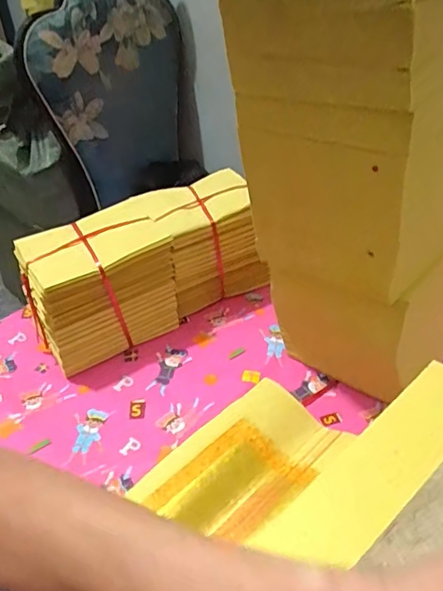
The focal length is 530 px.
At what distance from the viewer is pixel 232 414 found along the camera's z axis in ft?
1.64

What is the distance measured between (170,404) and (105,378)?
0.303 ft

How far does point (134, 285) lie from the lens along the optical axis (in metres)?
0.63

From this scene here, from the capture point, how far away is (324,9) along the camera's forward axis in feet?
1.16

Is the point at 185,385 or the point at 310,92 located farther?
the point at 185,385

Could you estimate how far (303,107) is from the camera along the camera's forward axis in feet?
1.35

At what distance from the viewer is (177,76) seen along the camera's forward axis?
1.34m

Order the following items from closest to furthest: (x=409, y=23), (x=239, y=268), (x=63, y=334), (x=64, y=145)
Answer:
(x=409, y=23), (x=63, y=334), (x=239, y=268), (x=64, y=145)

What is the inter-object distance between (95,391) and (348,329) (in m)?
0.30

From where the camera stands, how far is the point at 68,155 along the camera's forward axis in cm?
134.2

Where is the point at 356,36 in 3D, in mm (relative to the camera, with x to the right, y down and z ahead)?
(89, -171, 356)

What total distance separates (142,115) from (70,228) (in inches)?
30.06

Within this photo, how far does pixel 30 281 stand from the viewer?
60.7cm

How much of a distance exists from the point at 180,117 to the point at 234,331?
2.838ft

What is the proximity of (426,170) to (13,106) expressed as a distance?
4.545ft

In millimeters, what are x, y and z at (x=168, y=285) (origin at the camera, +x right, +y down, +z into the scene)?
(-67, -12, 660)

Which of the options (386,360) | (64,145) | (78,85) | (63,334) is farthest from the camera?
(64,145)

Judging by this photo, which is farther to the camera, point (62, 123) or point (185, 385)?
point (62, 123)

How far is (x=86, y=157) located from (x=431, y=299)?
3.243ft

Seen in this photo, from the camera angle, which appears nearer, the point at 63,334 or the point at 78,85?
the point at 63,334

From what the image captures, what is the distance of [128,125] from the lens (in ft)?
4.31

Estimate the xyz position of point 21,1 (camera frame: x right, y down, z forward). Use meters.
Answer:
(-0.845, -1.239, 2.230)

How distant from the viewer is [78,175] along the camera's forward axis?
1.35m
